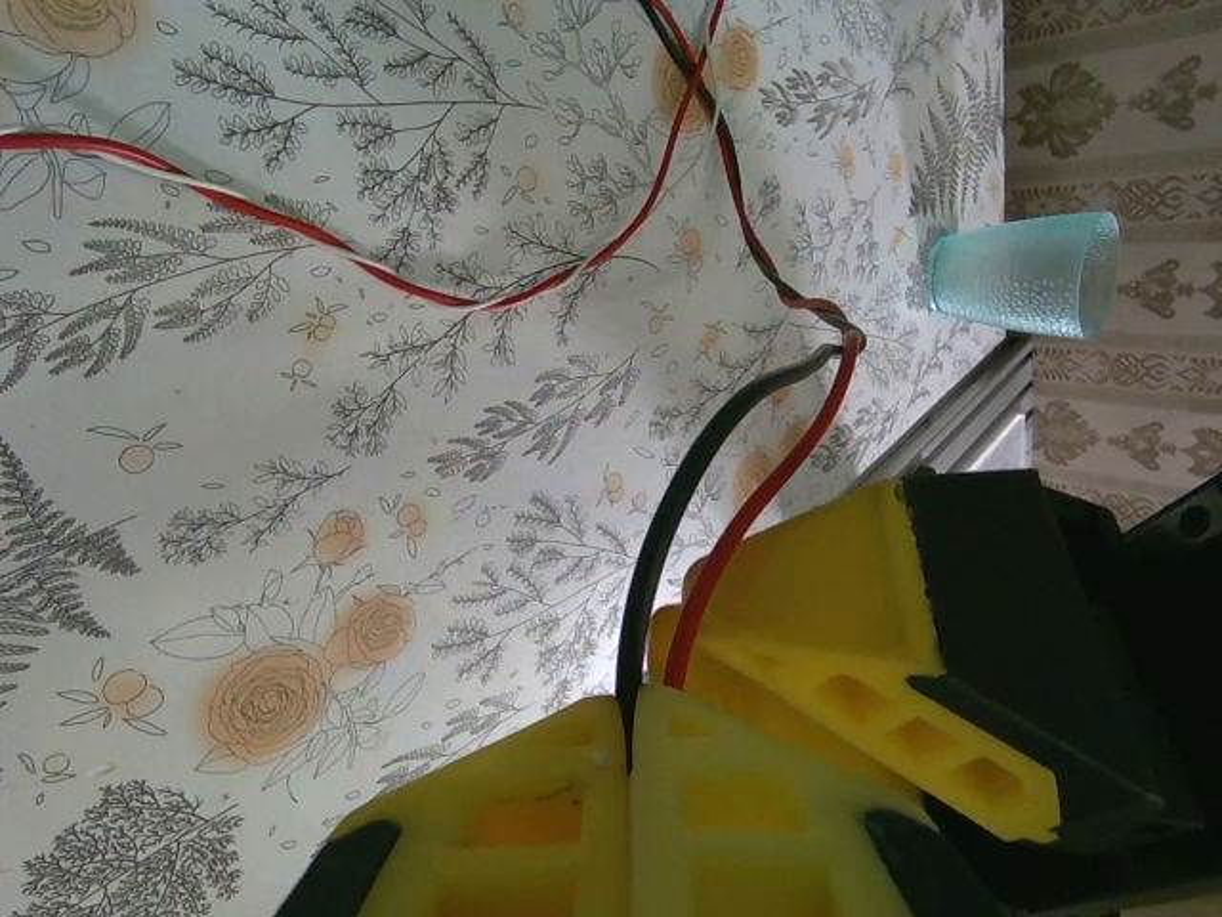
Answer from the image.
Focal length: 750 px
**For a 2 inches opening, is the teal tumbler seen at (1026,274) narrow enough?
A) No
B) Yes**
A

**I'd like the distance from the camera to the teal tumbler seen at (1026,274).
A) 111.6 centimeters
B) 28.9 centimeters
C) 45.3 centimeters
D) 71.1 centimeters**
C

